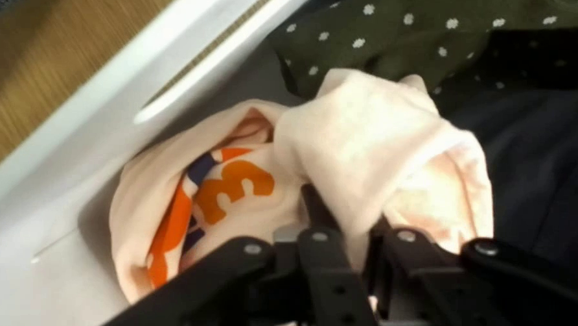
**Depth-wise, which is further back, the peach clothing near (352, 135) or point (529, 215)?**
point (529, 215)

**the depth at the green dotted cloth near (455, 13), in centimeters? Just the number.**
17.3

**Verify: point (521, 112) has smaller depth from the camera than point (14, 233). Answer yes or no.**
No.

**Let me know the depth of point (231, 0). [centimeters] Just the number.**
10.6

